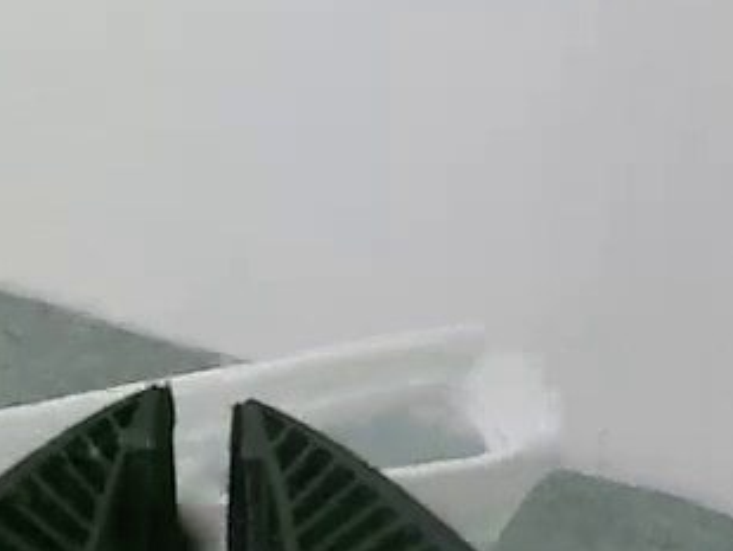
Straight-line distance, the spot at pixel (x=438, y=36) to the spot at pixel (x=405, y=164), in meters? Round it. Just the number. 0.07
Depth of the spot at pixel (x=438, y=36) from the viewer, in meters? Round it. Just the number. 0.50
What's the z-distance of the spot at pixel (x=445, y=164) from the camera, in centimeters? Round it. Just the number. 53
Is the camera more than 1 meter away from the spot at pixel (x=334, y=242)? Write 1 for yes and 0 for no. 0
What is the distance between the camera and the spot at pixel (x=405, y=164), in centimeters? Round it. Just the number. 53
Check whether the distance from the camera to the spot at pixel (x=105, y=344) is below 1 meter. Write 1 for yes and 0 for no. 1
